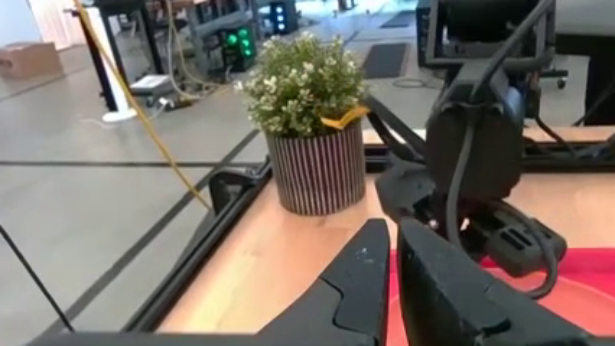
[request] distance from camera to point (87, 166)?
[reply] 3325mm.
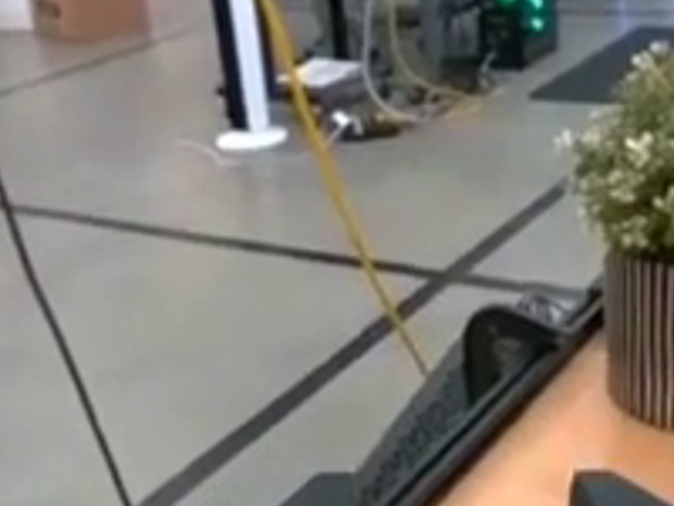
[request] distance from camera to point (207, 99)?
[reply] 5338mm.
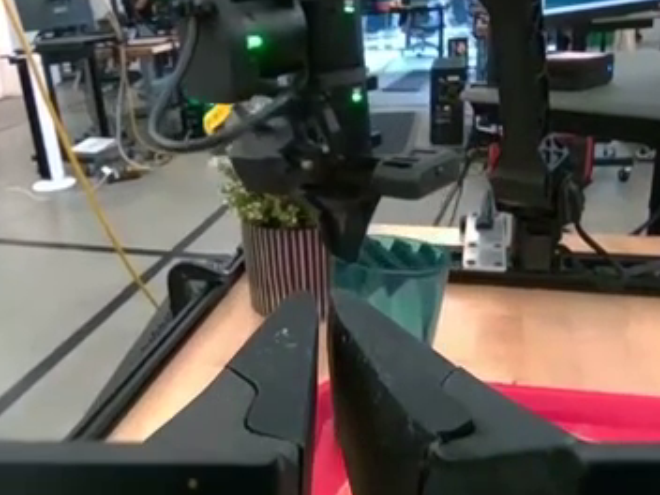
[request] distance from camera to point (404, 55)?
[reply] 5470mm.
